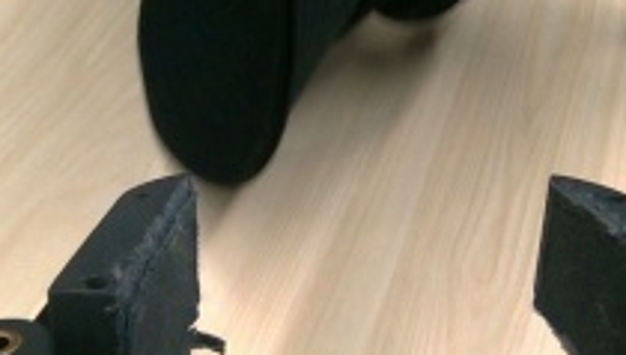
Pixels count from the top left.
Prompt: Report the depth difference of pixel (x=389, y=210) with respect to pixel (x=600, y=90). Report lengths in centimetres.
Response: -6.0

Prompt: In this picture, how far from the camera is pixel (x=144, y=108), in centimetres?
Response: 32.3

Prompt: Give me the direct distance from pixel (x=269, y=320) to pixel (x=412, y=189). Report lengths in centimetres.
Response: 9.2

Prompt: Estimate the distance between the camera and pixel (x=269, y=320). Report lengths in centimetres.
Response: 25.0

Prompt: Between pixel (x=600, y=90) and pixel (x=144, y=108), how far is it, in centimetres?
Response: 24.0

